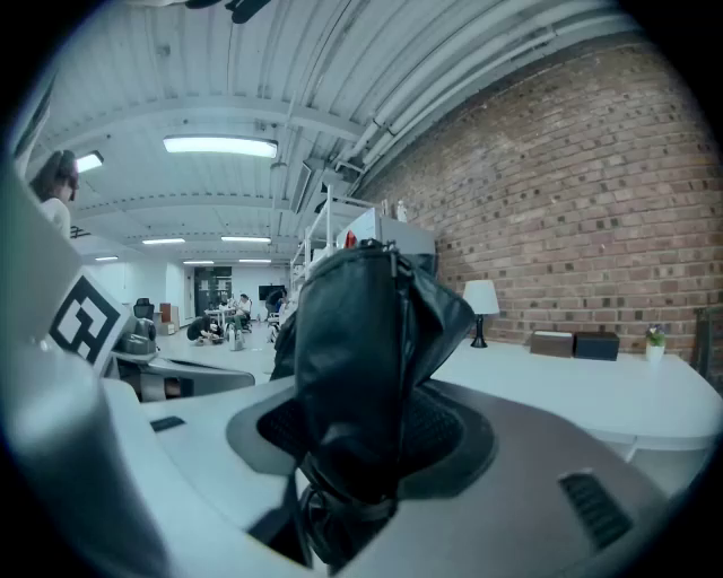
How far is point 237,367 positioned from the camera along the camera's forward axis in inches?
80.68

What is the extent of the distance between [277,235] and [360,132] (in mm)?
3438

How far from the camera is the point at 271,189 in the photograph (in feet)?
8.20

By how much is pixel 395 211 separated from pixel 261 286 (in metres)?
4.09

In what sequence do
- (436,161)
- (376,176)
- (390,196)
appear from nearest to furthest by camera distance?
(436,161) → (390,196) → (376,176)

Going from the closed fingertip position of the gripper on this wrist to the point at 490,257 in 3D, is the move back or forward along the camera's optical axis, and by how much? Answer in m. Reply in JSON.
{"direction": "forward", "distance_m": 0.779}

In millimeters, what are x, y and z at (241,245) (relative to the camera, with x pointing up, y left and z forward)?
(1185, 3292, 3929)

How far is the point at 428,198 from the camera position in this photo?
1275 mm

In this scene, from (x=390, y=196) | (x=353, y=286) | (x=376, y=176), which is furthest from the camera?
(x=376, y=176)

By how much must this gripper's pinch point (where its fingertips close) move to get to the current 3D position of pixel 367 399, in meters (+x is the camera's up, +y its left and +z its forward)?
(-0.002, -0.009, -0.030)

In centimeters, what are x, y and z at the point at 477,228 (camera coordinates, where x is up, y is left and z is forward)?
(39.6, -73.7, 94.9)

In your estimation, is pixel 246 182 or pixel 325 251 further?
pixel 246 182

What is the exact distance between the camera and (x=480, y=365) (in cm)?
61.8

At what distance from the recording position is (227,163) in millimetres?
1682

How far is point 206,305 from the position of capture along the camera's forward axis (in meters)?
3.81

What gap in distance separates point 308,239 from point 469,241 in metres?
1.83

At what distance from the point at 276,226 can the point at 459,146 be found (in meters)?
3.96

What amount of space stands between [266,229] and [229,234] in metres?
1.06

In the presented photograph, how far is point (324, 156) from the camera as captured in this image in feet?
6.39

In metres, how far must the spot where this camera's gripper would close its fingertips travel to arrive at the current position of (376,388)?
0.03

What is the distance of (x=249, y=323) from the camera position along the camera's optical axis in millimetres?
4216

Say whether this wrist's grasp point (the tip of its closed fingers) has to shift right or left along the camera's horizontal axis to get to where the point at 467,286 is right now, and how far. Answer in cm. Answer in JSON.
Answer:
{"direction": "right", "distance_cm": 57.9}

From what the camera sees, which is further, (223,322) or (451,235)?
(223,322)

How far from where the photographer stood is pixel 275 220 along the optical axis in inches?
135.37

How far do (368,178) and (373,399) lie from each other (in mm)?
2511

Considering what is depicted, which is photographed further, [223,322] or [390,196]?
[223,322]

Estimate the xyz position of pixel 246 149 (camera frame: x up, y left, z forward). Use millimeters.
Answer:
(1385, 1153, 1196)
